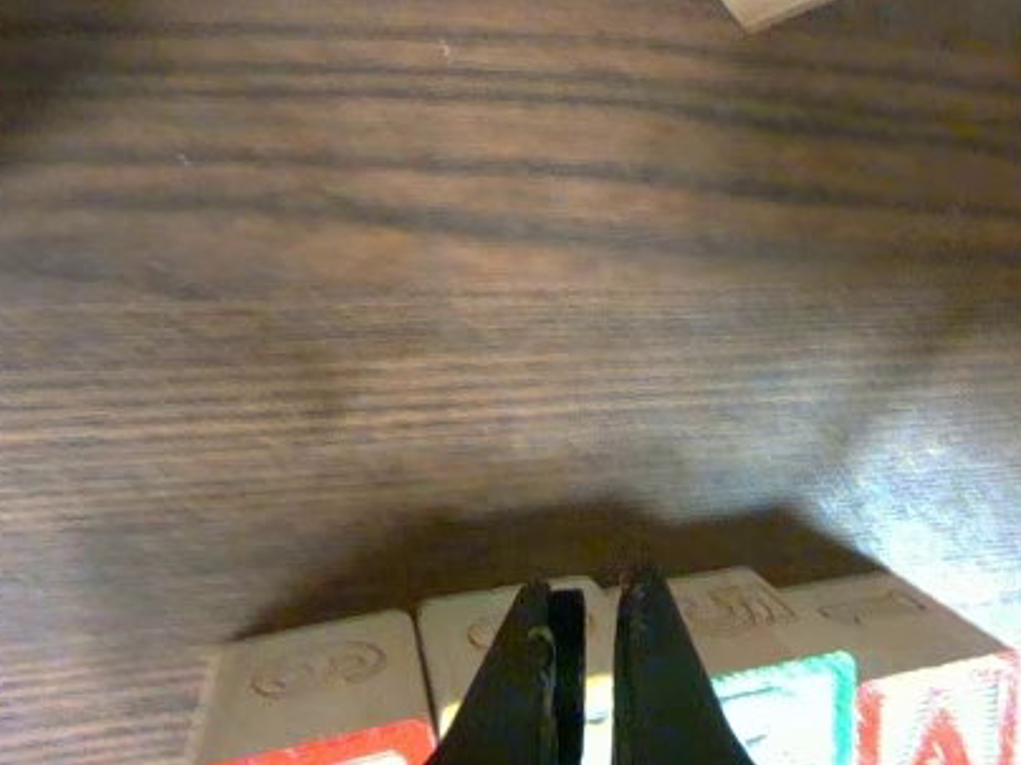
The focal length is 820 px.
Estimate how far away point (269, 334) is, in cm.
12.0
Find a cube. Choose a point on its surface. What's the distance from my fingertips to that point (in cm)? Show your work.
Where the fingertips would meet: pixel (562, 624), depth ≈ 9.5 cm
Cube: pixel (312, 710), depth ≈ 10.6 cm
Ahead = object depth - fingertip depth = 10.6 - 9.5 = 1.1 cm
Right of the fingertips ≈ -3.3 cm
Down from the fingertips ≈ 1.5 cm
Total distance = √(ahead² + right² + down²) = √(1.1² + (-3.3)² + 1.5²) = 3.8 cm
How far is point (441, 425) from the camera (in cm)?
12.9
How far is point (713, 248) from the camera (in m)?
0.137
